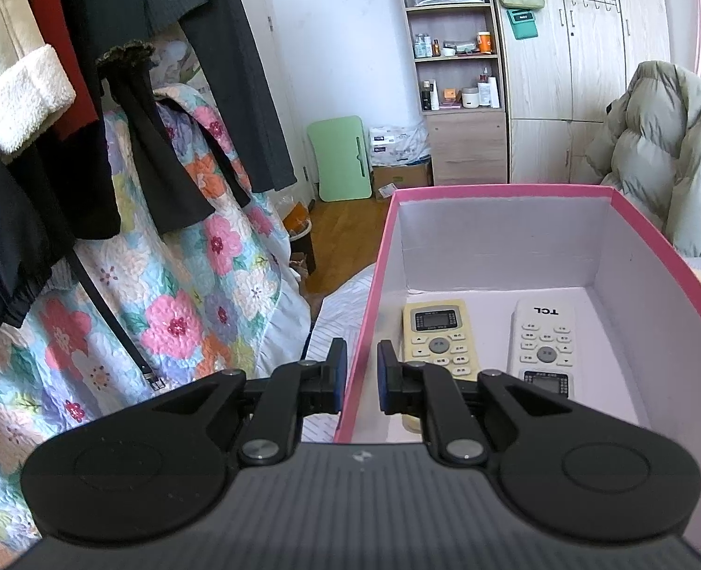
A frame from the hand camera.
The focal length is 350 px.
The estimated distance from the flowered quilt at pixel [178, 305] to the white remote at pixel [545, 345] is 26.7 inches.
The estimated distance from the yellowish remote at pixel [438, 338] to pixel [568, 44] is 75.6 inches.
The estimated distance from pixel [166, 233] to pixel [413, 495] is 33.6 inches.
The estimated distance from pixel [589, 107] to pixel [200, 28] is 74.2 inches.
The estimated distance from pixel [211, 396] to pixel [213, 400] is 0.1 inches.
The nearer to the camera, of the flowered quilt at pixel [178, 305] and the white remote at pixel [545, 345], is the white remote.
From the camera's viewpoint, the closer of the yellowish remote at pixel [438, 338] and pixel [211, 396] is pixel [211, 396].
